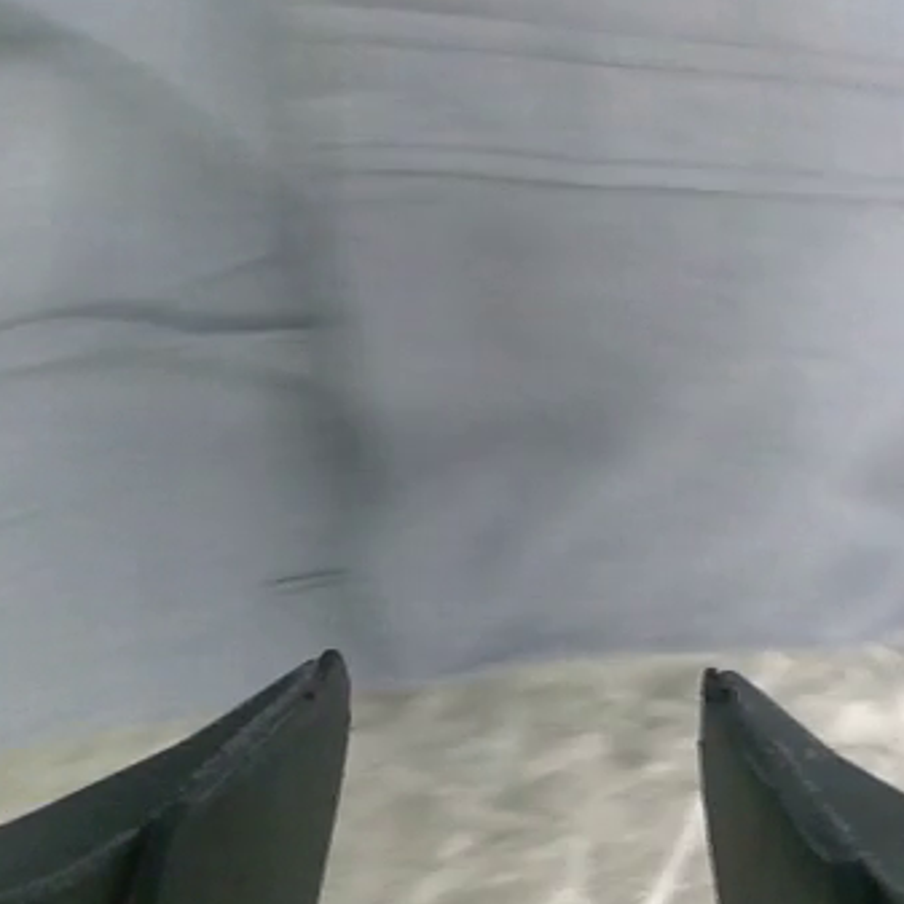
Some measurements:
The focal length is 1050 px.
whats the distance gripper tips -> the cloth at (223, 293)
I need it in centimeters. 12.4
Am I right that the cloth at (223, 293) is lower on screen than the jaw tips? no
